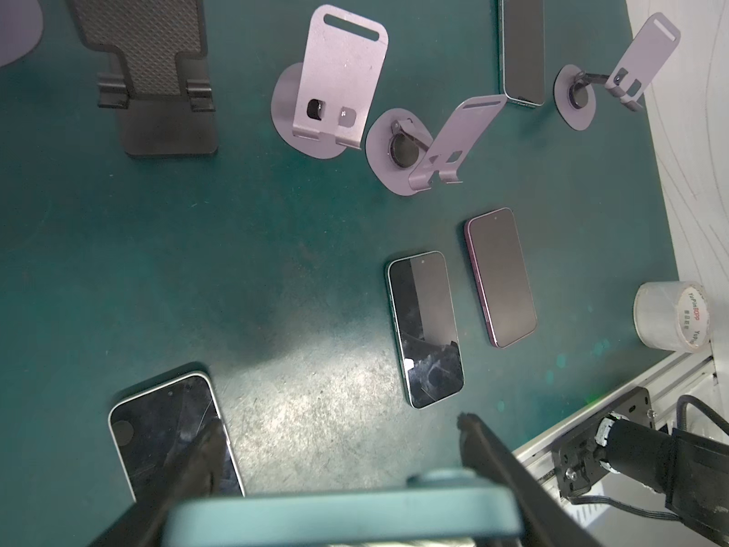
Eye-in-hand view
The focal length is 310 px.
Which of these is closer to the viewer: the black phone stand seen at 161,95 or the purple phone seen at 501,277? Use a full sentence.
Measured from the camera, the closer of the black phone stand seen at 161,95 and the purple phone seen at 501,277 is the black phone stand.
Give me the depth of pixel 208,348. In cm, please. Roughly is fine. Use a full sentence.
Relative to the camera, pixel 208,348 sits at a depth of 25 cm.
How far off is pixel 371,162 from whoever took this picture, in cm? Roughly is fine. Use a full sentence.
The range from the camera to pixel 371,162 is 31 cm.
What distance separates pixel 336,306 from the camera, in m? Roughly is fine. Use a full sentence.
Pixel 336,306 sits 0.30 m from the camera.
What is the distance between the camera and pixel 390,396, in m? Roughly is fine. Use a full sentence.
The camera sees pixel 390,396 at a depth of 0.32 m.
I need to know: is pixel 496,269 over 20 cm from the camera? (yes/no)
yes
